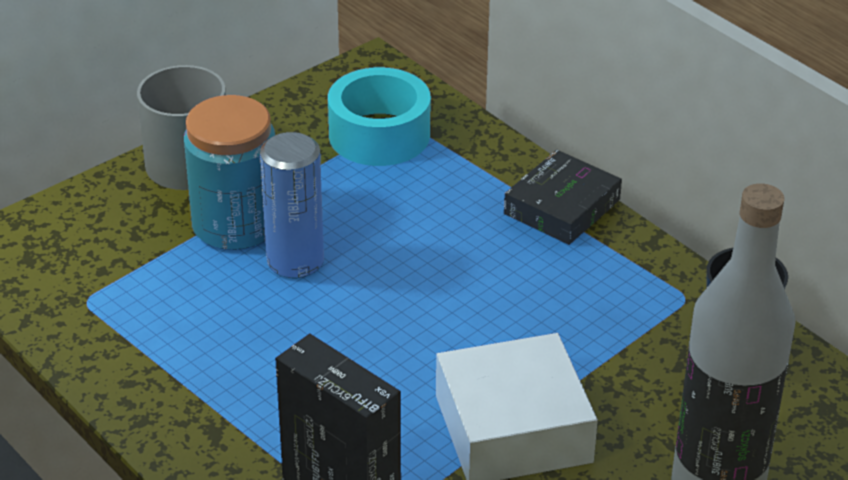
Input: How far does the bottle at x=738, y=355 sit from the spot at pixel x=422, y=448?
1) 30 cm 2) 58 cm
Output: 1
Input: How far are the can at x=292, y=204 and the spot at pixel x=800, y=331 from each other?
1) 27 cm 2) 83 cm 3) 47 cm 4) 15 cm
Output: 3
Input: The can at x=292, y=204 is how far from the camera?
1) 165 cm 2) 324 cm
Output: 1
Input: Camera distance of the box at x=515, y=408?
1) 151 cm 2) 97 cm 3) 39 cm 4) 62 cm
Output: 1
